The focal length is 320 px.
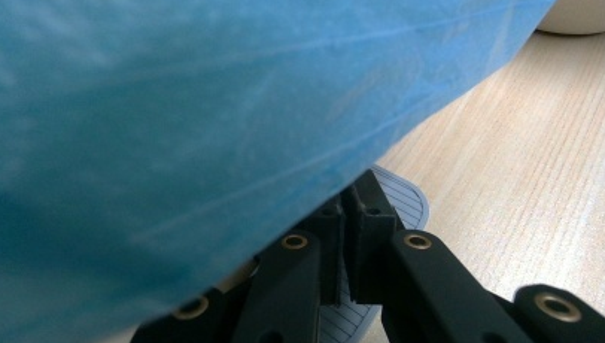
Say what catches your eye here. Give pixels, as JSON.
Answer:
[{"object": "pedal", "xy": [400, 203]}]

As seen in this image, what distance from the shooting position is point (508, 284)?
0.105 meters

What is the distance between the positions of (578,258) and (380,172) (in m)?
0.073

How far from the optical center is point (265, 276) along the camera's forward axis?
0.063 meters

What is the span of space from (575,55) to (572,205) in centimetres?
10.0

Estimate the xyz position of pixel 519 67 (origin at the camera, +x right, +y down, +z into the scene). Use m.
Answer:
(0.114, -0.055, 0.167)

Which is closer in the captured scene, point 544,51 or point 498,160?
point 498,160

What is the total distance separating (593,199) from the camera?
120 millimetres

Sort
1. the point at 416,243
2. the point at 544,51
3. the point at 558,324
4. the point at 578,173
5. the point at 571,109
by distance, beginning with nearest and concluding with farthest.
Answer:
the point at 558,324
the point at 416,243
the point at 578,173
the point at 571,109
the point at 544,51

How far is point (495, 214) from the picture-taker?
0.120 metres

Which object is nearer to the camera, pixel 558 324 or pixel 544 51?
pixel 558 324

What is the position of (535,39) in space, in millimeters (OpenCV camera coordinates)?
(133, -75, 180)

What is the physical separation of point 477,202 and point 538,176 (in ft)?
0.095

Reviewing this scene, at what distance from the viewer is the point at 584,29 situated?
16.9 cm

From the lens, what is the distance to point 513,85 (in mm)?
159

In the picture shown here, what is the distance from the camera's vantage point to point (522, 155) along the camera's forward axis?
0.440 ft

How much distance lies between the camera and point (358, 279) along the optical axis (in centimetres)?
7.5

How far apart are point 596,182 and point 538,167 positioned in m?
0.020
